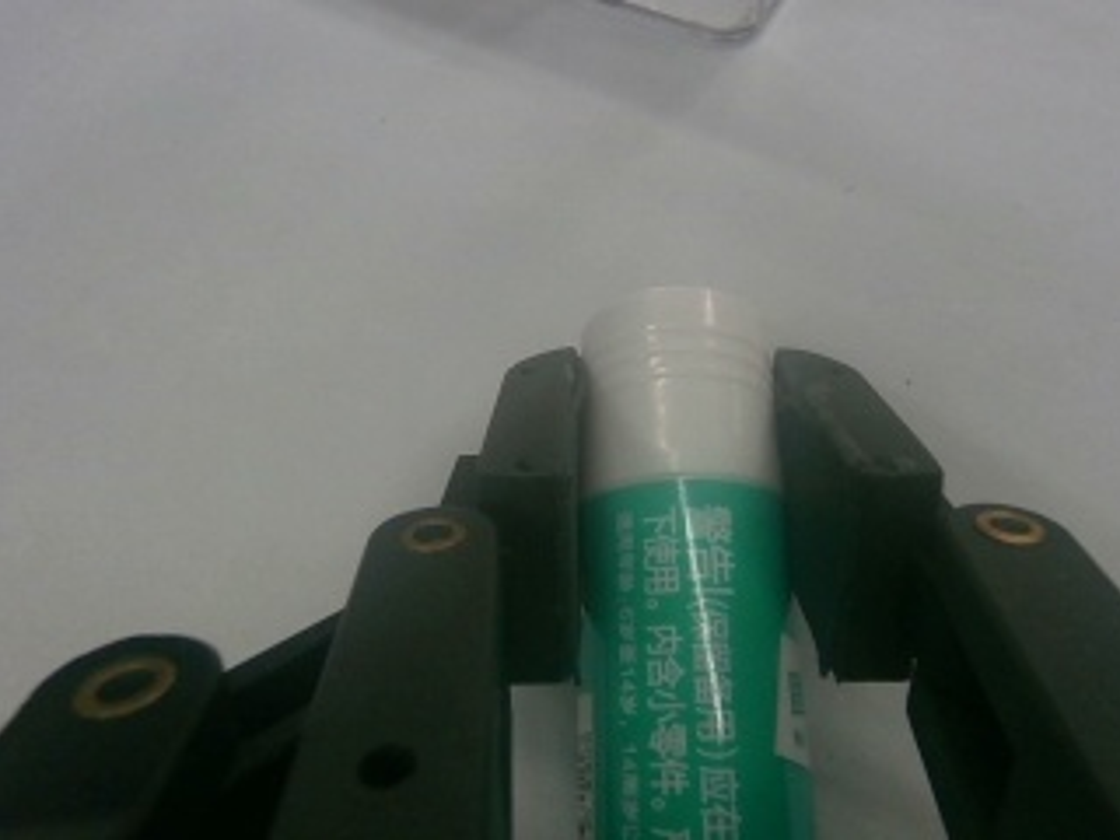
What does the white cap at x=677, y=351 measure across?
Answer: 2.2 cm
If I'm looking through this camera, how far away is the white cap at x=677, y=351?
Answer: 9.5 cm
